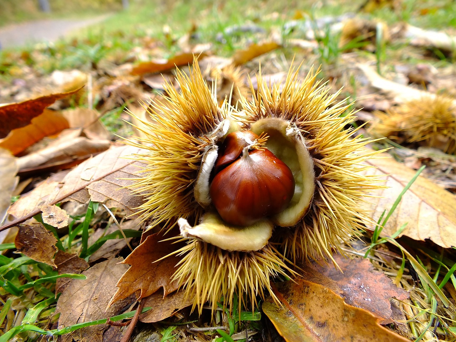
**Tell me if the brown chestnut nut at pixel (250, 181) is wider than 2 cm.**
yes

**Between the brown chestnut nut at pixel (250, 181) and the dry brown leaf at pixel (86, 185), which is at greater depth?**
dry brown leaf

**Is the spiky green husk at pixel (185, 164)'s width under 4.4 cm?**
no

